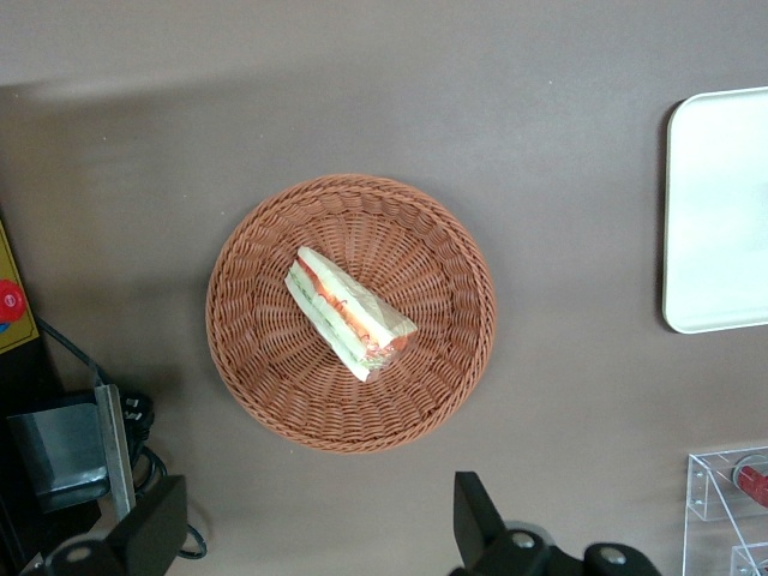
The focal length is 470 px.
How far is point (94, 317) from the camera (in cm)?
51.1
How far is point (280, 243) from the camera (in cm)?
48.9
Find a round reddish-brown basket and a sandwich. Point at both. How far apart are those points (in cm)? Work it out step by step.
Round reddish-brown basket: at (251, 360), depth ≈ 50.1 cm
Sandwich: at (347, 315), depth ≈ 42.0 cm
Difference across the image ≈ 12.3 cm
Depth difference = 50.1 − 42.0 = 8.1 cm
Total distance = √(difference across the image² + depth difference²) = √(12.3² + 8.1²) = 14.7 cm
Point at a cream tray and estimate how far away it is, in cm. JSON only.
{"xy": [721, 228], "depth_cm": 52.5}
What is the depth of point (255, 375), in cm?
49.9
